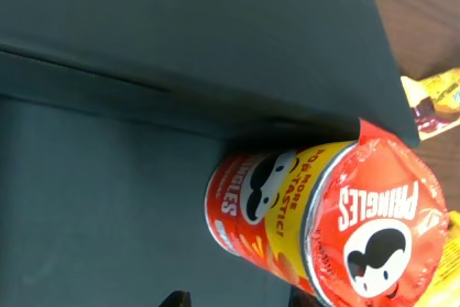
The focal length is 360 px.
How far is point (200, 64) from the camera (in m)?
0.125
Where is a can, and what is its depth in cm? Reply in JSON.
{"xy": [328, 210], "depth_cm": 12.2}
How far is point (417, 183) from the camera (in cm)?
13.6
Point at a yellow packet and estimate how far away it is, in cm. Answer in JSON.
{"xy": [446, 97], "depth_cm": 26.6}
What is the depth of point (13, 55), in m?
0.101
